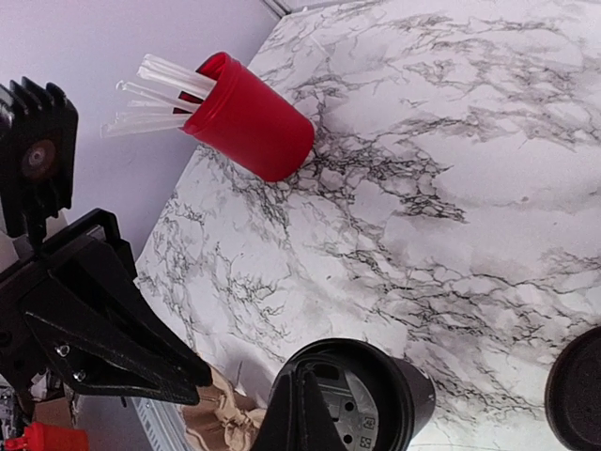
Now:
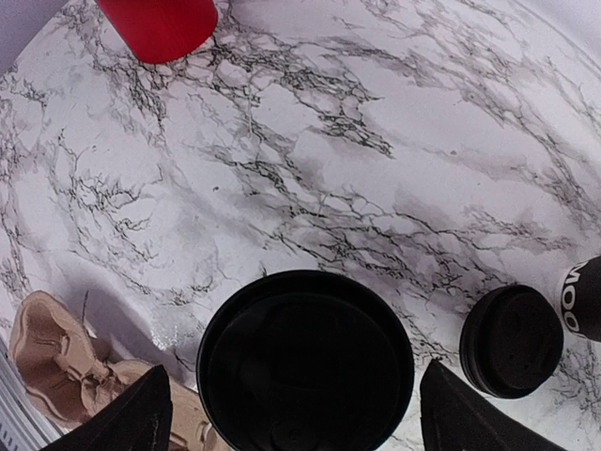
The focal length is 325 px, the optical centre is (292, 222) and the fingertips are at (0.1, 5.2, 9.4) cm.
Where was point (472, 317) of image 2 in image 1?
[553, 369]
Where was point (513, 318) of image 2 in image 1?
[590, 365]
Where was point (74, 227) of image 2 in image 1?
[232, 315]
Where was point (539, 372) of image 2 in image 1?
out of view
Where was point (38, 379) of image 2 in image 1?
[197, 424]
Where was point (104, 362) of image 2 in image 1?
[242, 410]
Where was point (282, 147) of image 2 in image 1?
[374, 235]
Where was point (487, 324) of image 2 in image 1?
[561, 377]
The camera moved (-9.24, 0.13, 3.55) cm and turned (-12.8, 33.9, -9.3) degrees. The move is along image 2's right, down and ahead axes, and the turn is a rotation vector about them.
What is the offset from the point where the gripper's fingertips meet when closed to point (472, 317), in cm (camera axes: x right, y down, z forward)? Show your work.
Match in image 1: (553, 369)
Lens distortion: too large to triangulate
Estimated depth ≈ 21.1 cm
Right of the camera ≈ 13.5 cm
Down from the camera ≈ 7.1 cm
From the fingertips = (right, down, depth) − fingertips = (13.5, 7.1, 21.1) − (0.1, 5.2, 9.4) = (13.4, 1.9, 11.7) cm
Would the fingertips close on that exact spot? no
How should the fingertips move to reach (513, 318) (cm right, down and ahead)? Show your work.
Match in image 1: (590, 365)
Lens distortion: too large to triangulate
Estimated depth ≈ 18.8 cm
Right of the camera ≈ 15.7 cm
Down from the camera ≈ 6.8 cm
From the fingertips = (right, down, depth) − fingertips = (15.7, 6.8, 18.8) − (0.1, 5.2, 9.4) = (15.6, 1.6, 9.4) cm
Would the fingertips close on that exact spot? no
